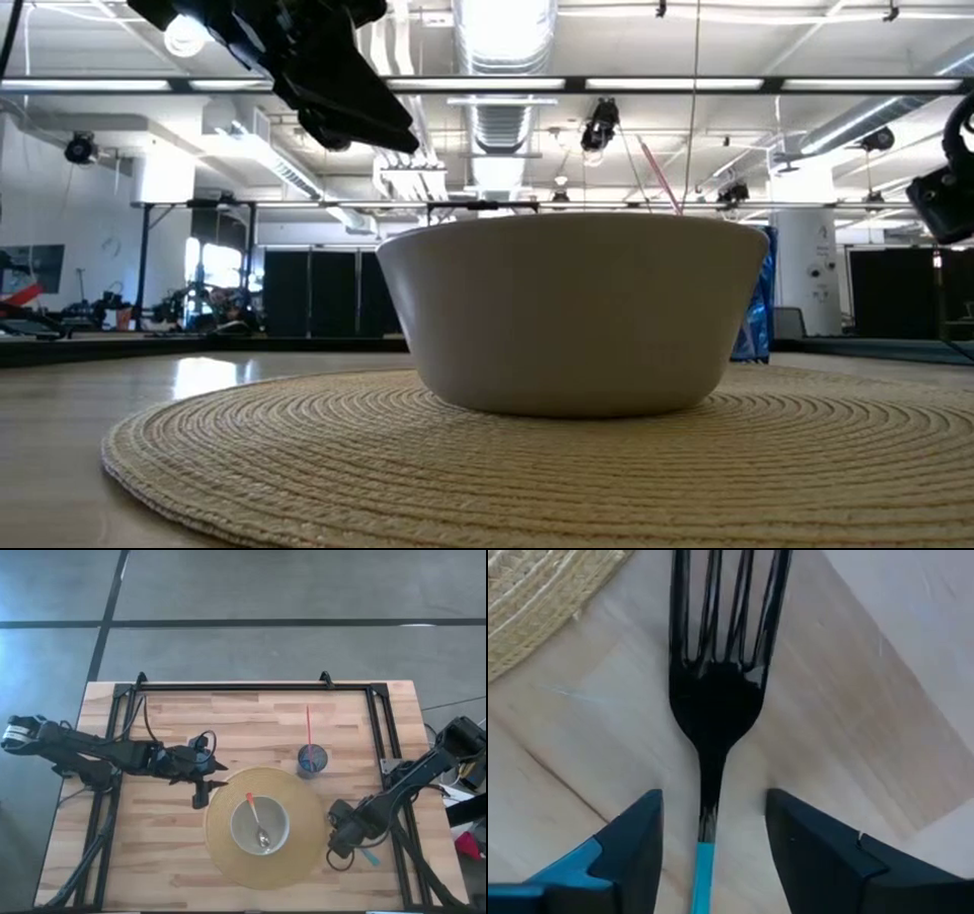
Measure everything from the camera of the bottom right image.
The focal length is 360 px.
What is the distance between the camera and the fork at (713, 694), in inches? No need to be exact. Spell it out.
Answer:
four inches
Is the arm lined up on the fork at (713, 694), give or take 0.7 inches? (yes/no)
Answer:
no
